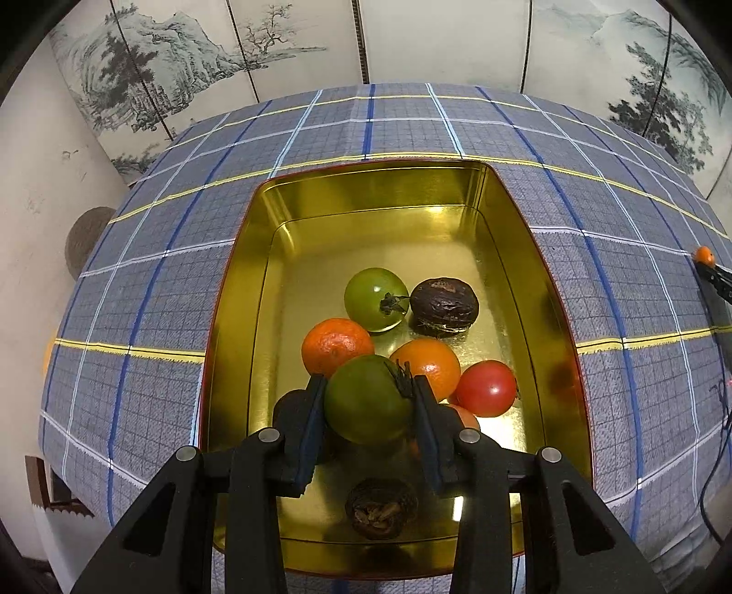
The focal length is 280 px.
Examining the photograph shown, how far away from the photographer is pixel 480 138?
278 mm

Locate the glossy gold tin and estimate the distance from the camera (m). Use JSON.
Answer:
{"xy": [238, 292], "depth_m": 0.157}

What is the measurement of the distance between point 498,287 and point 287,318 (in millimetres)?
144

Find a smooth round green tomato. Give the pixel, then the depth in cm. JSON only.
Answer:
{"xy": [366, 400], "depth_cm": 9.5}

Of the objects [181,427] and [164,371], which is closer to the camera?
[181,427]

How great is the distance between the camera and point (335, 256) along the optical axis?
20.2cm

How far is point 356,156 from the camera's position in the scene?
27.1 cm

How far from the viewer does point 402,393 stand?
0.098 meters

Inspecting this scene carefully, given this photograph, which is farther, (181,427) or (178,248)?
(178,248)

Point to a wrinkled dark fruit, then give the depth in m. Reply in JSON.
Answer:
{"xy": [444, 307], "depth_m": 0.141}

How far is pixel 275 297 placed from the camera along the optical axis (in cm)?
19.0

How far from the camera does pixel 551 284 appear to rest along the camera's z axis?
121mm

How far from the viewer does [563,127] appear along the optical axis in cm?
30.8

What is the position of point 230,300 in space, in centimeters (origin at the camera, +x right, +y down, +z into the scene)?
(-7.7, -0.5, 14.7)

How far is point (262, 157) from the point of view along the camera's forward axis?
298 mm

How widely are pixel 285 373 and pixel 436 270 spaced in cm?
12.1

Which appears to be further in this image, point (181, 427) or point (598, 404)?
point (181, 427)

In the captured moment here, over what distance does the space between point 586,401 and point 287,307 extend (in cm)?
18.3

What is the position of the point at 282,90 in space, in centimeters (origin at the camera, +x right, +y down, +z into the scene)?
(-30.5, -78.8, 74.6)

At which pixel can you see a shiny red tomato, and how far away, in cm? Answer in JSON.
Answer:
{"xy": [486, 389], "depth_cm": 12.4}

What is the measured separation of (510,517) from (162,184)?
0.509 m
